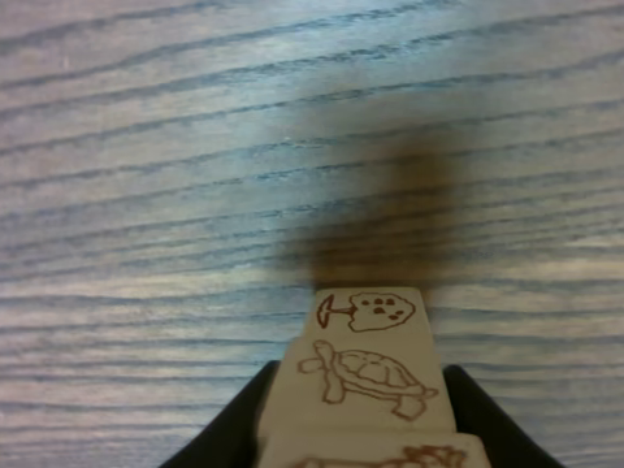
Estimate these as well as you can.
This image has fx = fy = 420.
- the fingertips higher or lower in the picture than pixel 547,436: higher
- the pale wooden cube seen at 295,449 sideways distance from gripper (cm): 1.0 to the left
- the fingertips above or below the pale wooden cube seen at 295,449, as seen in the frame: above
